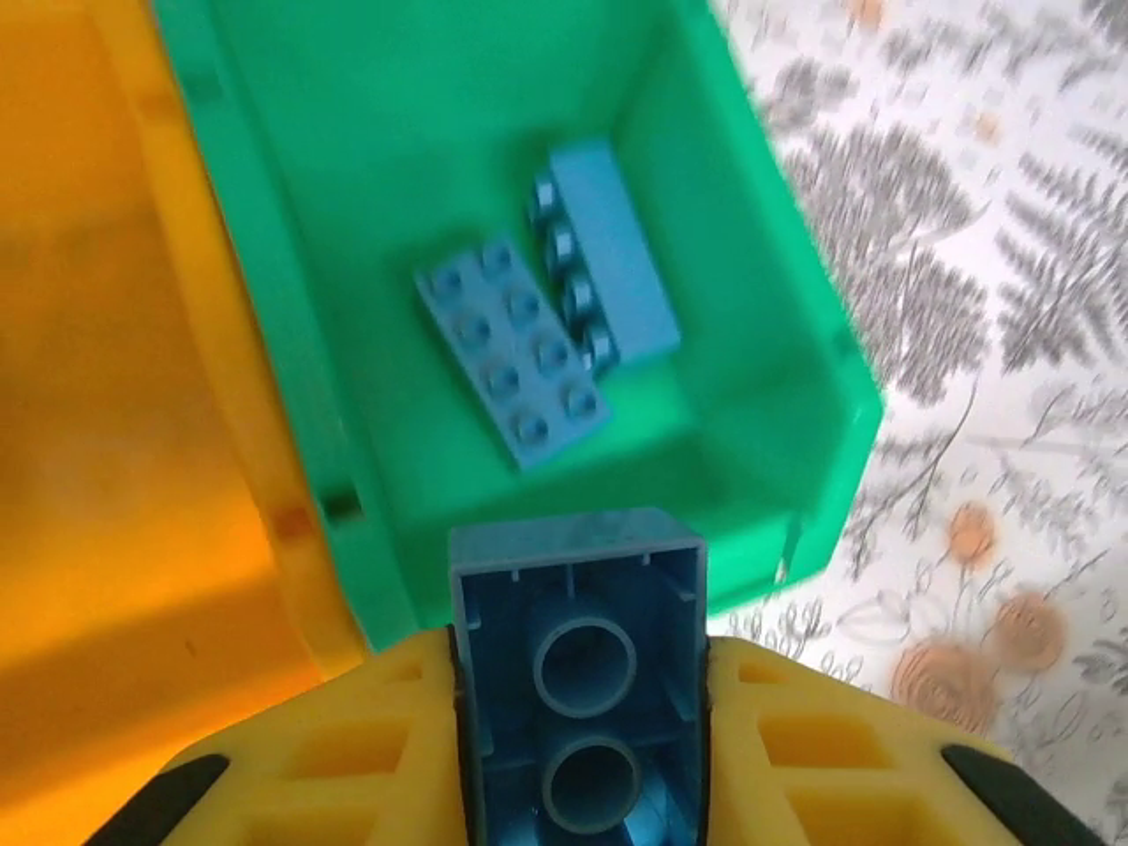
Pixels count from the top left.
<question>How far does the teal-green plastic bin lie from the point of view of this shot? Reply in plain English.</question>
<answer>20.8 centimetres.</answer>
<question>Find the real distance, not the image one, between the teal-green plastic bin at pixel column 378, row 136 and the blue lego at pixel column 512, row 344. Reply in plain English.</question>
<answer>approx 7.8 centimetres</answer>
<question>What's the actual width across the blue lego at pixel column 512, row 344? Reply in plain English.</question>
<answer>I'd say 3.1 centimetres.</answer>
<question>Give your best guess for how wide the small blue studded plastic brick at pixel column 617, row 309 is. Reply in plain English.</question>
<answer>It's about 2.9 centimetres across.</answer>
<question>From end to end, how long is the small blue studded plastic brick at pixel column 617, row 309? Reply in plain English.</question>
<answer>It's 6.5 centimetres long.</answer>
